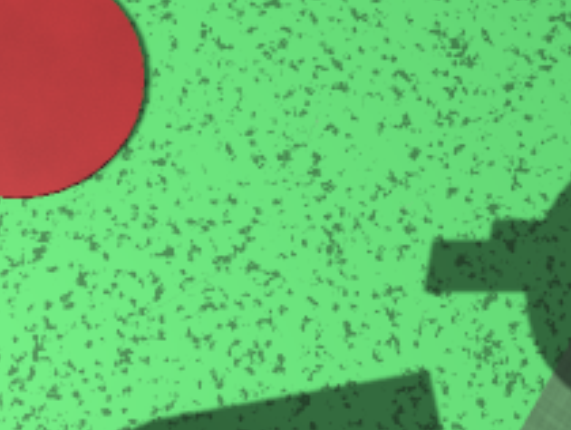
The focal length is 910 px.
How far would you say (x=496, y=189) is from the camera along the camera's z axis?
338 mm

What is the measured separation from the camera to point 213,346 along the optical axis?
311 millimetres

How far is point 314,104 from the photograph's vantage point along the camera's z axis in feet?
1.09

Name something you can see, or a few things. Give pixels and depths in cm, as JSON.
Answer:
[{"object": "coaster", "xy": [20, 80], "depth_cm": 31.2}]

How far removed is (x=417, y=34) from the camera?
344 millimetres
